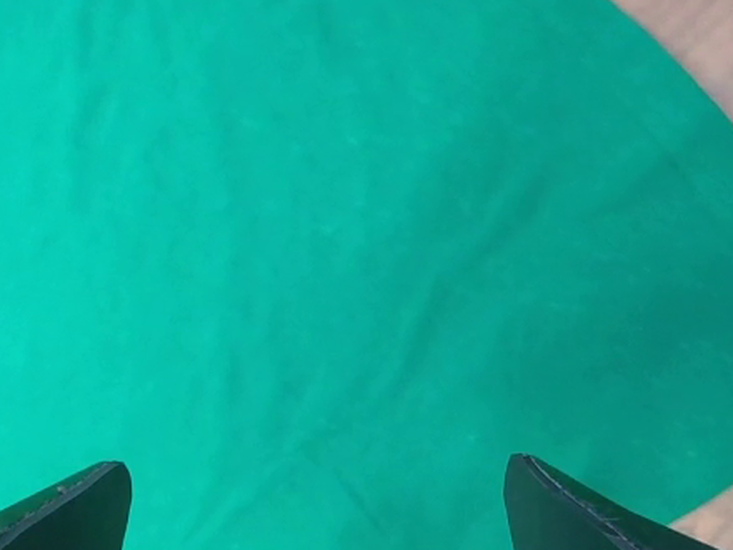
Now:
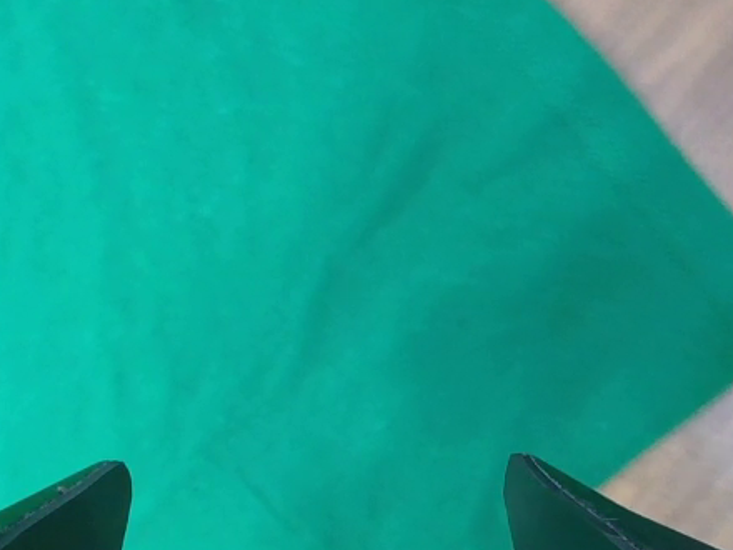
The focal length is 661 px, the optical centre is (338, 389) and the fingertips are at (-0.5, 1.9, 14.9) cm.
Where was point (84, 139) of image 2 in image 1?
[222, 159]
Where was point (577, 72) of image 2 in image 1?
[692, 120]
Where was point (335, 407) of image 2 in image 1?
[432, 417]
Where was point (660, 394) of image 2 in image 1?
out of view
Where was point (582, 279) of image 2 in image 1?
[683, 314]
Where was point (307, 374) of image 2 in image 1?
[408, 384]
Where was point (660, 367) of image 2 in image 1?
out of view
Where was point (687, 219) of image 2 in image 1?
out of view
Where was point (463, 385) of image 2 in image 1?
[558, 407]
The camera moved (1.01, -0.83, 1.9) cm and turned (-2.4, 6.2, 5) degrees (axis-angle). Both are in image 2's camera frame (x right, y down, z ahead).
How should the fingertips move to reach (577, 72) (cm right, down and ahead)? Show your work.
Match in image 1: (692, 120)
Lens distortion: small
With the camera's turn undone = (692, 120) rotated by (2.4, -6.2, -5) degrees = (586, 75)
Disparity in x = 586 - 577 = 9 px, too small to triangulate
Depth by eye: about 19.4 cm
Right of the camera = (x - centre x) * depth / focal length = (577 - 338) * 19.4 / 661 = 7.0 cm
Down from the camera = (y - centre y) * depth / focal length = (72 - 389) * 19.4 / 661 = -9.3 cm
Offset = (right, down, depth) - fingertips = (7.0, -9.3, 19.4) - (-0.5, 1.9, 14.9) = (7.5, -11.2, 4.5) cm
Would the fingertips close on that exact spot? no
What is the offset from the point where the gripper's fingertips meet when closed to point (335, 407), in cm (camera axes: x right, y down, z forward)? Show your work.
Match in image 1: (432, 417)
Lens distortion: small
With the camera's turn undone = (432, 417) rotated by (2.4, -6.2, -5) degrees = (361, 384)
Disparity in x = 361 - 335 = 26 px
Pixels from centre = 361 - 338 = 23 px
Depth = (focal length * move right - pixels from centre * move ahead) / disparity = (661 * 1.01 - 23 * 1.9) / 26 = (667.61 - 43.7) / 26 = 623.91 / 26 = 24.0 cm
Right of the camera = (x - centre x) * depth / focal length = (335 - 338) * 24.0 / 661 = -0.1 cm
Down from the camera = (y - centre y) * depth / focal length = (407 - 389) * 24.0 / 661 = 0.7 cm
Offset = (right, down, depth) - fingertips = (-0.1, 0.7, 24.0) - (-0.5, 1.9, 14.9) = (0.4, -1.2, 9.1) cm
Would the fingertips close on that exact spot? no
